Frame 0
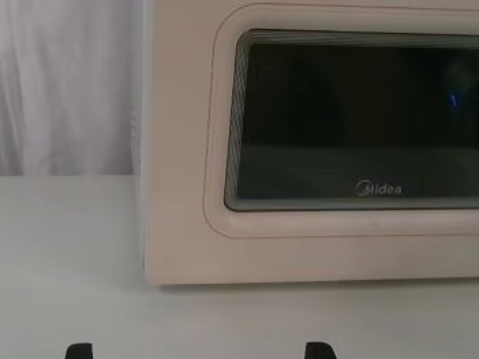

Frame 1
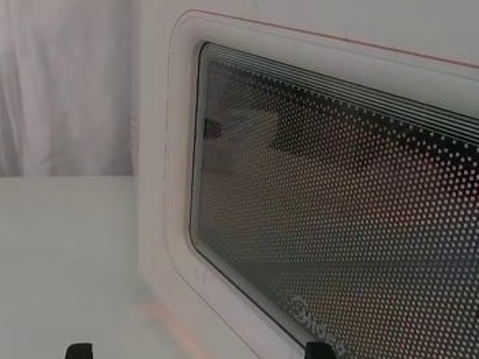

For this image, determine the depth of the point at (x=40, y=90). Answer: 624 mm
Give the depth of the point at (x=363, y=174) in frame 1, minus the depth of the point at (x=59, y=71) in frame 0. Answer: -403 mm
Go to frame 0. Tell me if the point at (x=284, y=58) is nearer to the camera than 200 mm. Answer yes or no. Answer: no
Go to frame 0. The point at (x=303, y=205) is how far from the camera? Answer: 395 mm
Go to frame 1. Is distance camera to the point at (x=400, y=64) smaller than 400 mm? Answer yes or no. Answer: yes
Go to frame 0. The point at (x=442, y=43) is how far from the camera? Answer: 366 mm
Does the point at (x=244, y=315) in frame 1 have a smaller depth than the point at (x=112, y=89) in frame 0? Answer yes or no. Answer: yes
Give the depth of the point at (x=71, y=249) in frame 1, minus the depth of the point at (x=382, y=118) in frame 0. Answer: 70 mm
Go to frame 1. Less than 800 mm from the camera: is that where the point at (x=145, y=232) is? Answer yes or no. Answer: yes
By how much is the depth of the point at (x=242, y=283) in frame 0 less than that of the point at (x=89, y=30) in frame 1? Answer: 190 mm
